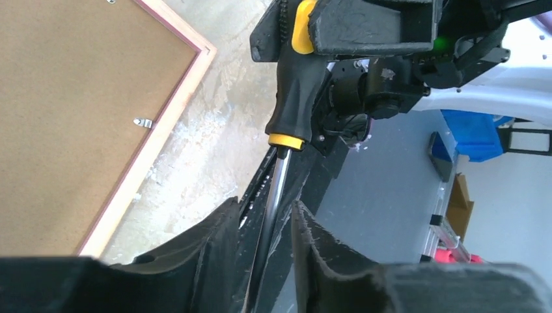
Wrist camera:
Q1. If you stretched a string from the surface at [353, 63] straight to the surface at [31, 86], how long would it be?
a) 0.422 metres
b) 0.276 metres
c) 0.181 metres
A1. a)

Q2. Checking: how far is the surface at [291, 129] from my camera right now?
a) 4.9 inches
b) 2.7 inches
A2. a)

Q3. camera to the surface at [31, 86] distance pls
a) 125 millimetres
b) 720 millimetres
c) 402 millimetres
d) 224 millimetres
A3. d)

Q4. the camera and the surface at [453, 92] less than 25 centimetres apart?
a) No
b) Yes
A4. a)

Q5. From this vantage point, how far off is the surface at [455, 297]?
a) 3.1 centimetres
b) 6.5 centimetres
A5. a)

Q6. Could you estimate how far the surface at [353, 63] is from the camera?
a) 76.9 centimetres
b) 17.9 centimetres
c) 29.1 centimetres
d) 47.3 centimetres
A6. d)

